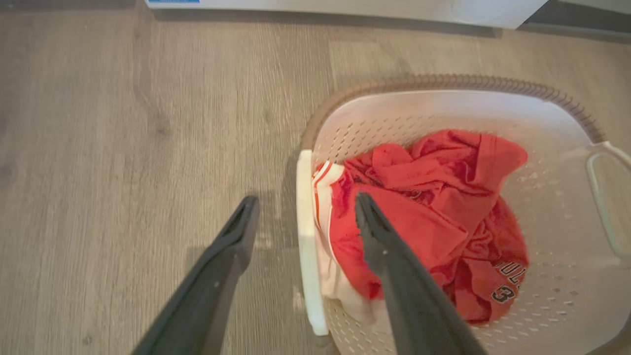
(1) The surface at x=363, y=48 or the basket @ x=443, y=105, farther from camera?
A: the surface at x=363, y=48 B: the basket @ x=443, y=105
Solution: A
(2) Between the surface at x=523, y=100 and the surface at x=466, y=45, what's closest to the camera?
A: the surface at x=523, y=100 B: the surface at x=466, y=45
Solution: A
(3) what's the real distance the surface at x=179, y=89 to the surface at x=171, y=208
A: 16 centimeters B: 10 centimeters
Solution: A
